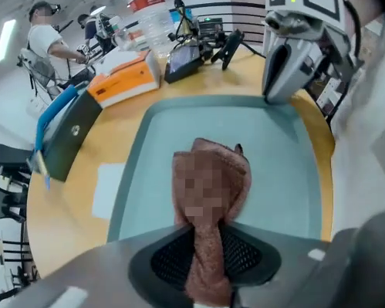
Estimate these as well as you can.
The tray seen at 275,171 is how far from the camera in centimetres?
=> about 12.7 centimeters
Now find how far the spot at pixel 206,77 is from the tray seen at 275,171. (Unit: centimetres)
=> about 22.3 centimeters
how far apart the cloth seen at 208,193 and the spot at pixel 267,98
(Unit: centimetres)
=> about 16.2 centimeters
Tell me how far into the scene the spot at pixel 105,187 sits, measured from the camera. (Unit: centimetres)
=> about 14.8 centimeters
What depth does the camera see the spot at pixel 90,221 at in centimetres?
=> about 12.4 centimeters
Ranking the cloth seen at 208,193 and the spot at pixel 160,100 by distance from the camera, which comes out farther?
=> the spot at pixel 160,100
Is the distance from the camera to the spot at pixel 260,71 smaller than the distance from the camera to the spot at pixel 267,98?
=> no
From the camera's viewpoint, is the spot at pixel 154,226 closer in than the spot at pixel 206,77?
=> yes
